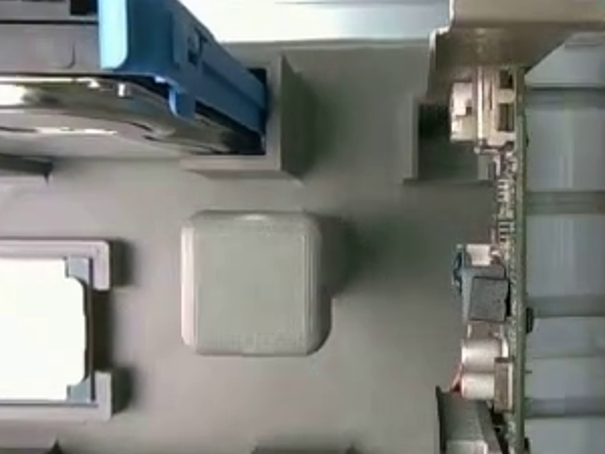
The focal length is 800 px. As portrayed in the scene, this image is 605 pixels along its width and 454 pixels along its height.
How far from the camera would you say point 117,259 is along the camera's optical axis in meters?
0.31

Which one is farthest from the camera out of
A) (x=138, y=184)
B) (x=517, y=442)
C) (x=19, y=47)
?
(x=138, y=184)

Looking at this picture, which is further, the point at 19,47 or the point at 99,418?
the point at 99,418

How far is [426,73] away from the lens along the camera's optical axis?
11.62 inches

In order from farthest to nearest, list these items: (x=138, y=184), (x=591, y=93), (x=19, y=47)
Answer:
1. (x=138, y=184)
2. (x=591, y=93)
3. (x=19, y=47)

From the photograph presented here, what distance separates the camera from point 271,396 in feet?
0.99

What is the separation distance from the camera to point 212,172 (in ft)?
0.91

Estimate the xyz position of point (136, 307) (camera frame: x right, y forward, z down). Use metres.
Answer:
(-0.061, 0.309, 0.030)

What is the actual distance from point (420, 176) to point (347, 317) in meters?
0.06

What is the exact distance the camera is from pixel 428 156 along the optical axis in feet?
0.93

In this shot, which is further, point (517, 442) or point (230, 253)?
point (230, 253)

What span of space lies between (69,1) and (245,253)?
0.184ft

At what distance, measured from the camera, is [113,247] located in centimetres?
30.9

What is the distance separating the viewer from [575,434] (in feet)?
0.95

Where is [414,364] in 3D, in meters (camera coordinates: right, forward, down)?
(0.042, 0.296, 0.052)

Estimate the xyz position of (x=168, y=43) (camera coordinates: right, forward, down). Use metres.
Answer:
(-0.025, 0.158, -0.035)

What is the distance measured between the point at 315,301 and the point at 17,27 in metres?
0.07

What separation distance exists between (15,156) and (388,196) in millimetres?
130

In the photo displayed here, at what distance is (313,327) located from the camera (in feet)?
0.53

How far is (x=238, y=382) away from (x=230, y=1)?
0.470 feet

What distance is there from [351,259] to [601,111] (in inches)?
4.30

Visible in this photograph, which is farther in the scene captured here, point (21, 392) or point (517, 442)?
point (21, 392)

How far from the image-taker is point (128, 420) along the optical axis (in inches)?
12.21
